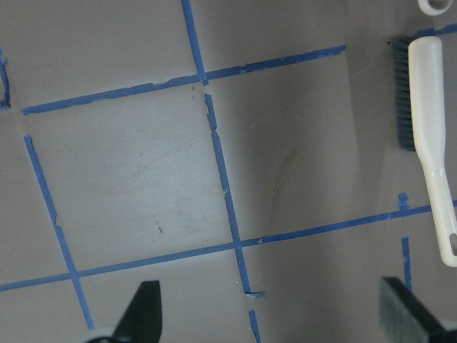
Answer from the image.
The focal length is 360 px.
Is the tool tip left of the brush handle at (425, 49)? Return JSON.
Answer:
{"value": true}
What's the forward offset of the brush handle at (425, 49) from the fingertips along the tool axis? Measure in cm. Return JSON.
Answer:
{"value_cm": 26.4}
